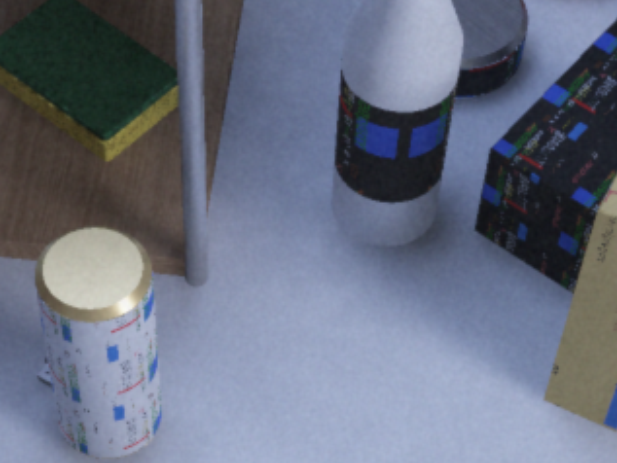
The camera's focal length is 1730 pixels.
The camera depth at point [374, 181] is 92 centimetres.
The camera depth at point [201, 226] is 90 centimetres.
The camera depth at point [84, 37] is 99 centimetres.
The camera depth at point [53, 104] is 97 centimetres.
The camera depth at point [544, 80] is 104 centimetres.
The camera depth at point [218, 74] is 101 centimetres.
Along the camera's viewing axis, point [178, 230] is 95 centimetres out.
Measured point to point, point [84, 37] and point [218, 74] are 8 centimetres apart.
